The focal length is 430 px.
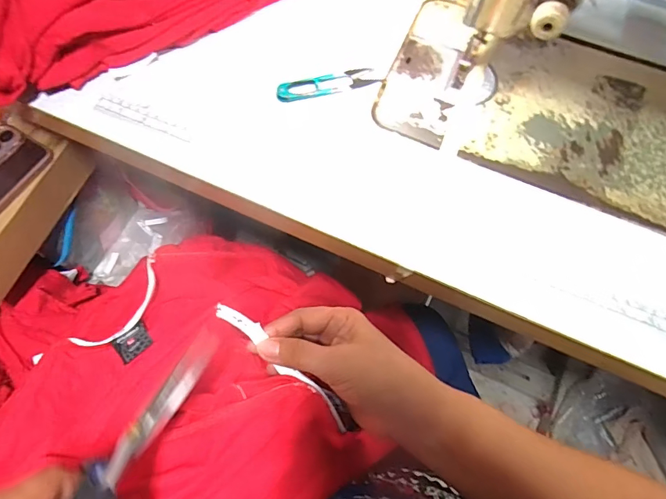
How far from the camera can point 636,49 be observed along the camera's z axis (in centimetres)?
45.6

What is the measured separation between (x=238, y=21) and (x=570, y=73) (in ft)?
1.08

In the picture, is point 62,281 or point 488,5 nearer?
point 488,5

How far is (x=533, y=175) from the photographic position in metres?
0.40

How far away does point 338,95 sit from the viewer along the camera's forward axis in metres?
0.41

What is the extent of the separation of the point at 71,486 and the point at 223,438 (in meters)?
0.10

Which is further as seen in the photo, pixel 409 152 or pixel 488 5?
pixel 409 152

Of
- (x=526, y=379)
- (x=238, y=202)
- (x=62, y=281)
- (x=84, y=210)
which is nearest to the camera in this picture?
(x=238, y=202)

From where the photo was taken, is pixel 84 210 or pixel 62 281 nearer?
pixel 62 281

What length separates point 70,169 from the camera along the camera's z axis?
0.52 metres

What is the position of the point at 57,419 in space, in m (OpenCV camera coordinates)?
(-0.265, 0.163, 0.394)

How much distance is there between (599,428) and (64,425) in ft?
3.19

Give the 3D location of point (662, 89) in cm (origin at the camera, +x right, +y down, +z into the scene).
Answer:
(30.4, -14.9, 43.2)

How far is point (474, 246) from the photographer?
1.300ft

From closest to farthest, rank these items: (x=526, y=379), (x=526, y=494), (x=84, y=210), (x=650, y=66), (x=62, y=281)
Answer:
1. (x=526, y=494)
2. (x=650, y=66)
3. (x=62, y=281)
4. (x=84, y=210)
5. (x=526, y=379)

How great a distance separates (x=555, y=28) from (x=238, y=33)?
0.28 metres

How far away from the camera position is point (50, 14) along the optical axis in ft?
1.14

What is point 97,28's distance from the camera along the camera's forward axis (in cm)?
36.2

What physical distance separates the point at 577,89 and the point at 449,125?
0.13m

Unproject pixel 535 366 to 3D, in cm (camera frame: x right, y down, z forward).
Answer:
(45.0, 26.4, 102.0)

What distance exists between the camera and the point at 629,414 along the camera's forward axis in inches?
36.23

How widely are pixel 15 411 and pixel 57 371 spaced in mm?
62

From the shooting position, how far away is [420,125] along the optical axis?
1.334ft
